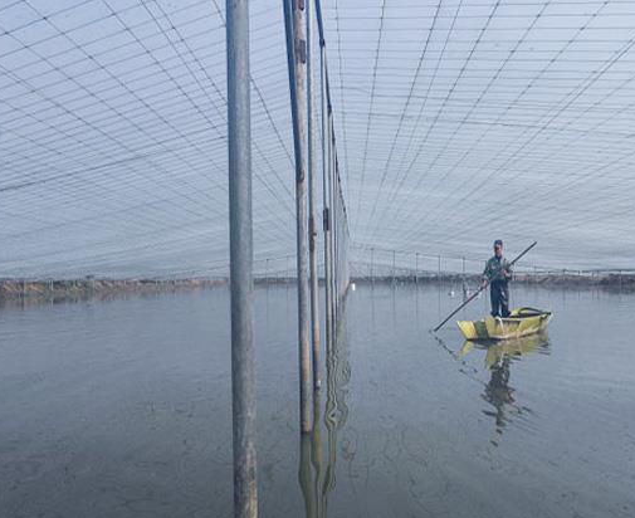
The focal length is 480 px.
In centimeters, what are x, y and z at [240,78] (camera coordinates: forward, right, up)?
(161, -26, 61)

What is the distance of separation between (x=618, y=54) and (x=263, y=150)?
22.0ft

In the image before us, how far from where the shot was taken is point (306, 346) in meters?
4.06

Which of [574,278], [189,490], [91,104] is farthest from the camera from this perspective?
[574,278]

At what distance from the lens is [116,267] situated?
1070 inches

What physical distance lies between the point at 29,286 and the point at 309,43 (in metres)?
39.2

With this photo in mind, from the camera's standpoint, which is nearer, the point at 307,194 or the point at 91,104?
the point at 307,194

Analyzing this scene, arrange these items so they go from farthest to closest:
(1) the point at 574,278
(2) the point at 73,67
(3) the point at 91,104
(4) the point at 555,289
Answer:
(1) the point at 574,278 → (4) the point at 555,289 → (3) the point at 91,104 → (2) the point at 73,67

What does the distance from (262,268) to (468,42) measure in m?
32.5

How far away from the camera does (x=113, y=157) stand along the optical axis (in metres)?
9.71

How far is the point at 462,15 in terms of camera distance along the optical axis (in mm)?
5625

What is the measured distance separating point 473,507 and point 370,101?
7454mm

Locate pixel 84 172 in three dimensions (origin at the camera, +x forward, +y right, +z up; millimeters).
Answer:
(10548, -5113, 1892)

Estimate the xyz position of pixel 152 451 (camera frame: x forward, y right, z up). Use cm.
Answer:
(357, -124, -145)

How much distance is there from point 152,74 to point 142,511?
17.7 ft

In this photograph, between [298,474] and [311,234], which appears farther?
[311,234]

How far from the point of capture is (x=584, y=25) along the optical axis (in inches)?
223

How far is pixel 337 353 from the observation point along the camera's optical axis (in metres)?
7.90

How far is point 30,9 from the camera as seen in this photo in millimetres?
4611

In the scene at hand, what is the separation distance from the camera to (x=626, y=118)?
27.3ft

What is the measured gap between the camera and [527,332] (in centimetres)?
959

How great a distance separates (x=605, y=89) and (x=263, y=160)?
693 centimetres

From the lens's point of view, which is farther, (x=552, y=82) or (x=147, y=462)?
(x=552, y=82)
